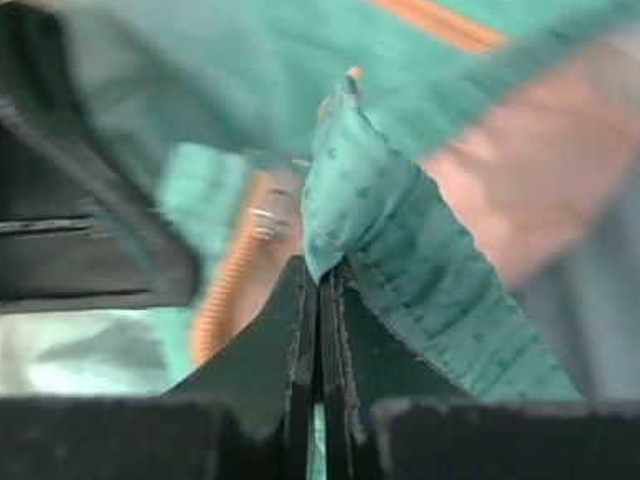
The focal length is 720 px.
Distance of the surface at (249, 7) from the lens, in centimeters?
Roughly 27.7 cm.
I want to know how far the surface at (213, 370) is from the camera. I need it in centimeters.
Its depth is about 8.9 cm.
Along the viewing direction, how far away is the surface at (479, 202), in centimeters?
22.1 cm.
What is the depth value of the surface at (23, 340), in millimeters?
297 mm, roughly.
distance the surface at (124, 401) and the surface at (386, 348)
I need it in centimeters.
~6.3 cm
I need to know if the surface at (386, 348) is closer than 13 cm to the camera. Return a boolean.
True
